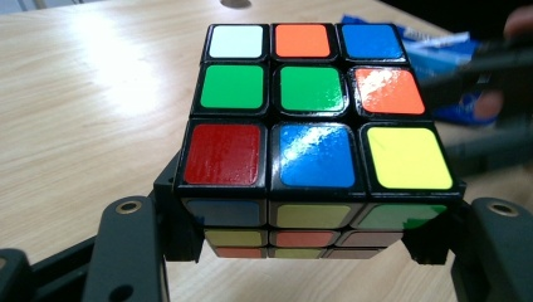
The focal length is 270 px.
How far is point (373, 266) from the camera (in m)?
0.175
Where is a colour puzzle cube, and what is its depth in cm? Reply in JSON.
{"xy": [313, 173], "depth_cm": 6.3}
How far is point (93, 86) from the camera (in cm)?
26.0
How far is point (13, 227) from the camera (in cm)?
16.6
